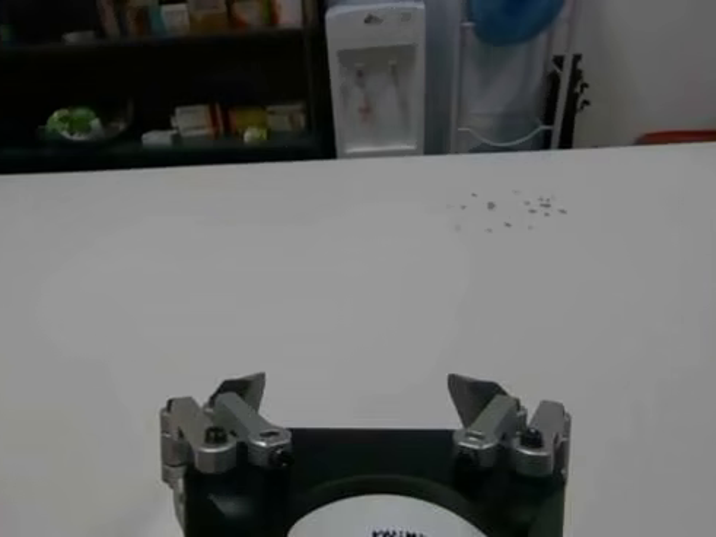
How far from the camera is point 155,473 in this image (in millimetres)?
279

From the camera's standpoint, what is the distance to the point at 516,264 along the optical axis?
0.44 meters

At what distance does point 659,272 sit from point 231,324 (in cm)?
36.2

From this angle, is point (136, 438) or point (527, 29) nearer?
point (136, 438)

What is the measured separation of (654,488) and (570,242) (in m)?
0.25

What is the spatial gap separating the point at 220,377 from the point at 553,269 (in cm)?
29.3

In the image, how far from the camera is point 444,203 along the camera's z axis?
0.54m

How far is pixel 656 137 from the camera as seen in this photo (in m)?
1.89

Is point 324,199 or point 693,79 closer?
point 324,199

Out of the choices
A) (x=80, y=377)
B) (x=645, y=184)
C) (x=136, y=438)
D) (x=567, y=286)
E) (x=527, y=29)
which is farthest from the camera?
(x=527, y=29)

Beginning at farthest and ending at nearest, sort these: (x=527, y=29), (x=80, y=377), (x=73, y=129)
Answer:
(x=73, y=129) → (x=527, y=29) → (x=80, y=377)

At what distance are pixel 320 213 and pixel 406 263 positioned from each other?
5.37 inches

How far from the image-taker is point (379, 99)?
157.4 cm

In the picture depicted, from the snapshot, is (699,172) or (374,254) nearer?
(374,254)

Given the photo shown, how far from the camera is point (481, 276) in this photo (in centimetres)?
42.6

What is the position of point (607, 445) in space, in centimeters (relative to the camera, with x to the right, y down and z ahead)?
(14.4, 10.3, 28.2)

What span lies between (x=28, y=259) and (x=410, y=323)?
0.41 meters

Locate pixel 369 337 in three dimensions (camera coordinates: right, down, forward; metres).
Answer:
(0.008, 0.053, 0.369)

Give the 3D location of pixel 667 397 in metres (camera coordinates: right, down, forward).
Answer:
(0.194, 0.081, 0.309)

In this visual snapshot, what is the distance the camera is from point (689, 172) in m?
0.56

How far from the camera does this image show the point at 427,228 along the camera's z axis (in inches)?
19.58

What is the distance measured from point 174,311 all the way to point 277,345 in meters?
0.11

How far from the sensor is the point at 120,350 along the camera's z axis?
1.214 ft
